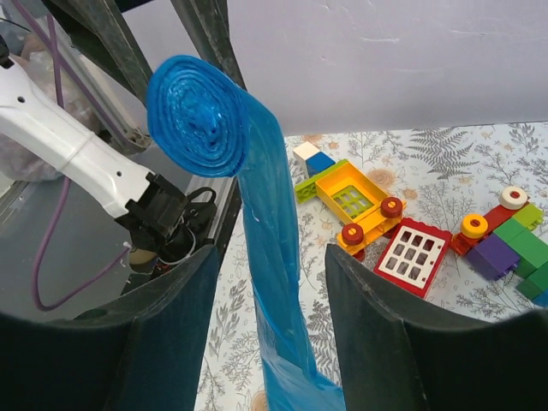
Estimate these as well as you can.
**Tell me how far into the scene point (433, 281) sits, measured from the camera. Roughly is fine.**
approximately 41 cm

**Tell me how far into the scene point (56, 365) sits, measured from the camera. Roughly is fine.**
approximately 5 cm

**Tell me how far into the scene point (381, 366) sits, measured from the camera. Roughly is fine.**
approximately 7 cm

